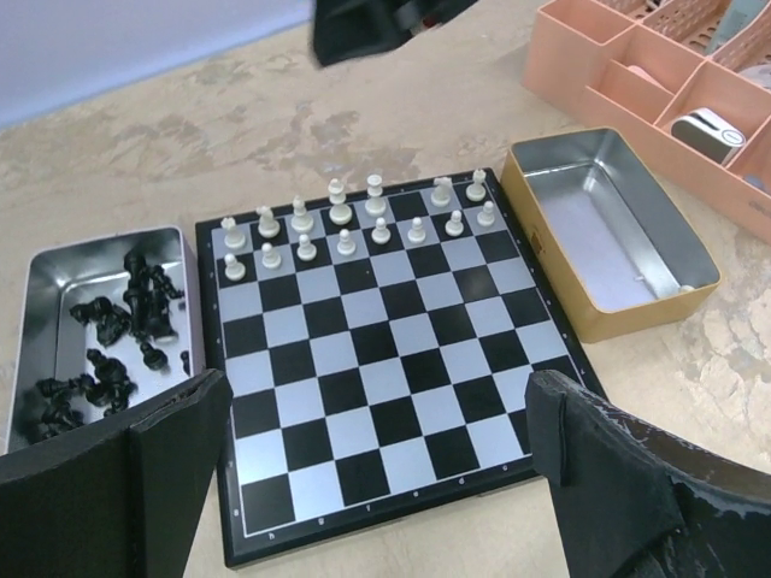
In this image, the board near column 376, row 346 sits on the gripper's left.
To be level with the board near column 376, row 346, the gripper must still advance 16cm.
